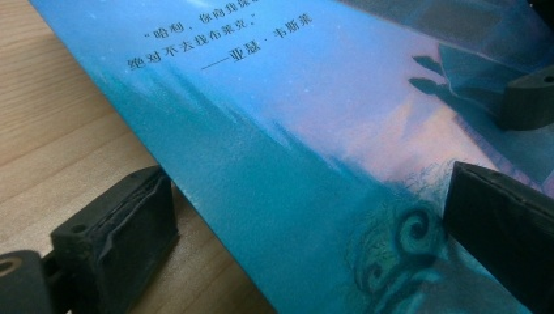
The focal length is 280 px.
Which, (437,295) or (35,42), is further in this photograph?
(35,42)

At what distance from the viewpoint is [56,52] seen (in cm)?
11.4

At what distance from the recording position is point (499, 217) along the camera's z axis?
0.234 ft

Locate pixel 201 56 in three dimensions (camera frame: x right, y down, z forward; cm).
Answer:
(-2.4, -3.1, 8.8)

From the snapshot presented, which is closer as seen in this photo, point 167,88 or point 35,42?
point 167,88

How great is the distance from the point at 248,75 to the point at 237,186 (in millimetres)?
37

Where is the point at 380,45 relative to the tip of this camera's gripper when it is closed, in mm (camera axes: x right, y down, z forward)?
(33, -53, 3)

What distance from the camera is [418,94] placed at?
0.111 m

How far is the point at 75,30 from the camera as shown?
0.260ft

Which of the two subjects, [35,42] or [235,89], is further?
[35,42]

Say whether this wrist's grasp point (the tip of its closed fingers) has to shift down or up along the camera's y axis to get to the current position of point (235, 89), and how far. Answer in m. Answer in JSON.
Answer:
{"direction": "up", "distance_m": 0.028}

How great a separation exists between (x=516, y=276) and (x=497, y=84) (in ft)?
0.338

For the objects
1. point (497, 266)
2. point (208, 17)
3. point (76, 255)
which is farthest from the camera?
point (208, 17)

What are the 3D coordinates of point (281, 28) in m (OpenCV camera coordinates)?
(0.001, -0.046, 0.101)

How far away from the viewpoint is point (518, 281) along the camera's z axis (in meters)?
0.068

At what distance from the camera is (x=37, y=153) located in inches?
3.84

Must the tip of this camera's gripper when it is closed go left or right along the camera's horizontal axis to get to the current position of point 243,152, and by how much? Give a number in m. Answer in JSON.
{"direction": "left", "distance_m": 0.019}

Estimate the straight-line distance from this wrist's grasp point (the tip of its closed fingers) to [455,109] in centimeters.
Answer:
6.8

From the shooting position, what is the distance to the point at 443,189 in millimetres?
97

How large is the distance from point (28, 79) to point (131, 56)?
0.190 ft

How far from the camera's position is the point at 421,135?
102 mm

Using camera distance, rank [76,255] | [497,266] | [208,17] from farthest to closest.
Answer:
1. [208,17]
2. [497,266]
3. [76,255]

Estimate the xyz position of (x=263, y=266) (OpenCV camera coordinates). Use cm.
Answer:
(-0.4, 2.8, 7.2)

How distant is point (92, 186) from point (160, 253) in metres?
0.042

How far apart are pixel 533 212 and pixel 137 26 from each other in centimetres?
11.5

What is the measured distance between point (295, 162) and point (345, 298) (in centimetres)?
3.9

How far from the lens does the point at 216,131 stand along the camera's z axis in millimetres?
80
